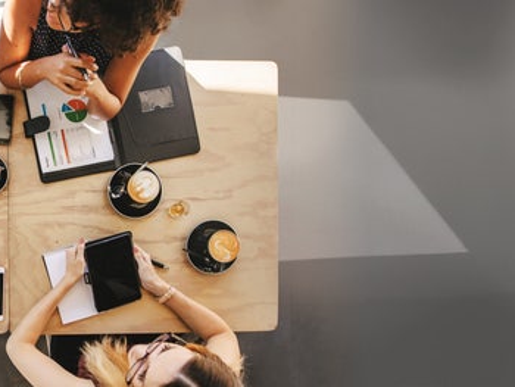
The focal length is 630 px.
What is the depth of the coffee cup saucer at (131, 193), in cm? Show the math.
Edges: (134, 163), (134, 218)
True span ≈ 14.5 cm
Span in the image = 218 - 163 = 55 px
Distance from the camera = focal length · true span / span in the image = 630 · 14.5 / 55 = 166.1 cm
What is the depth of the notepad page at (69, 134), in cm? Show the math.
Edges: (45, 81), (63, 170)
True span ≈ 24.0 cm
Span in the image = √((63 - 45)² + (170 - 81)²) = 91 px
Distance from the camera = focal length · true span / span in the image = 630 · 24.0 / 91 = 166.2 cm
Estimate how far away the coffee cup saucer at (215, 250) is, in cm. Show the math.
Edges: (184, 248), (240, 248)
True span ≈ 14.9 cm
Span in the image = 240 - 184 = 56 px
Distance from the camera = focal length · true span / span in the image = 630 · 14.9 / 56 = 167.6 cm
